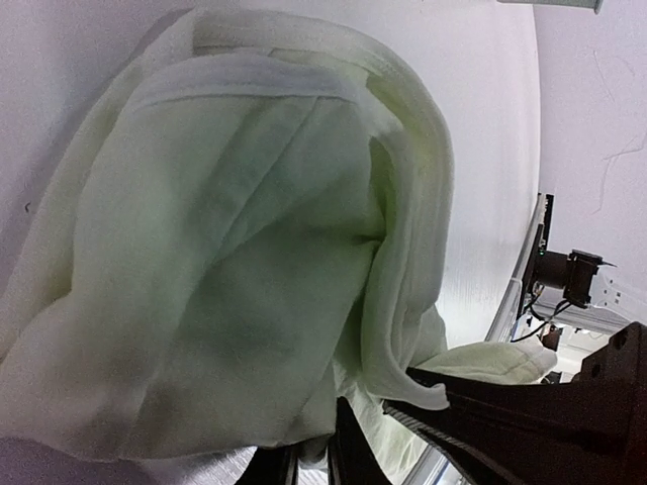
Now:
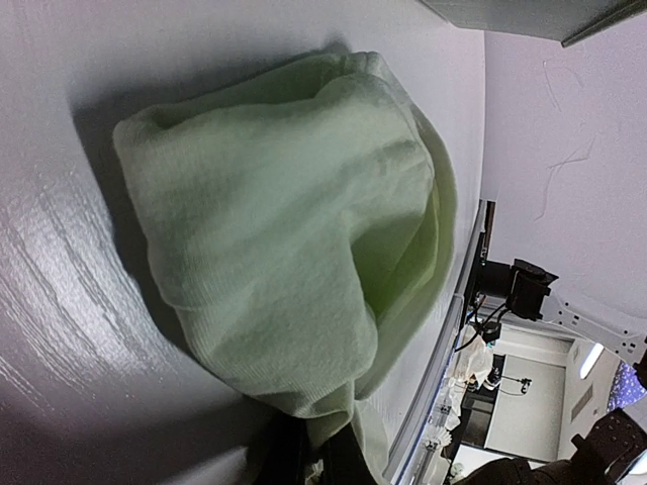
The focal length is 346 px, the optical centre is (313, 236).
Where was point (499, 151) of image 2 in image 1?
[556, 143]
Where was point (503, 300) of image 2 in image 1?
[561, 292]
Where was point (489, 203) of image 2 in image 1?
[548, 197]
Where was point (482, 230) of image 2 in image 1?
[541, 222]
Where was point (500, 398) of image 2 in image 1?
hidden
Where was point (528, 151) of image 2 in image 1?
[584, 142]
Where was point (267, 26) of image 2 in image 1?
out of view
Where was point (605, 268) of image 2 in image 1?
out of view
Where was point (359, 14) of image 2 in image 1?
out of view
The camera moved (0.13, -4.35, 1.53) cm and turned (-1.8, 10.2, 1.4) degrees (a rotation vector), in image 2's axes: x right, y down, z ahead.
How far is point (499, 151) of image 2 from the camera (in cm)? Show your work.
Match in image 1: (556, 143)
Lens distortion: too large to triangulate
Depth by eye ~ 59.8 cm
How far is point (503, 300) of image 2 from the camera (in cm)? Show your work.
Match in image 1: (561, 292)
Lens distortion: too large to triangulate
Depth by eye ~ 54.2 cm
